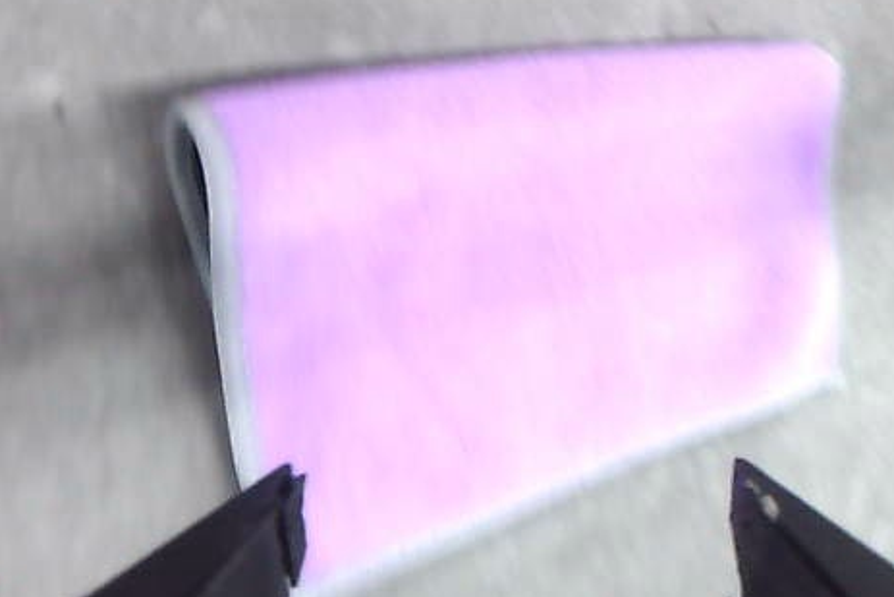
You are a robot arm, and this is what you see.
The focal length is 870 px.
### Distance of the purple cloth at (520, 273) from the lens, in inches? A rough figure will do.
10 inches, roughly.

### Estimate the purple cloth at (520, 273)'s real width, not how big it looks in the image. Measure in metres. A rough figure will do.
Looks like 0.13 metres.

